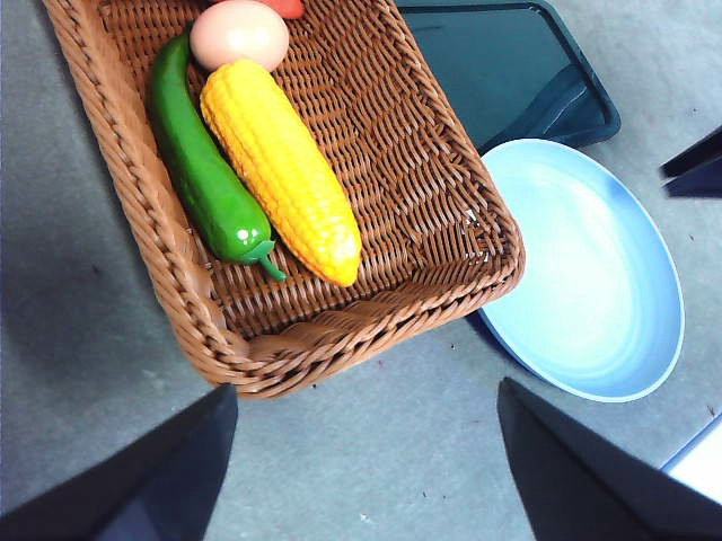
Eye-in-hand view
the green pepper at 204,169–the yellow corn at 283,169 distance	41 millimeters
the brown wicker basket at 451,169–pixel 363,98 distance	87 millimeters
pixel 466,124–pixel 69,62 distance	281 millimeters
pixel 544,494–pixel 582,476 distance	17 millimeters
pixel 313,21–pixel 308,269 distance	196 millimeters
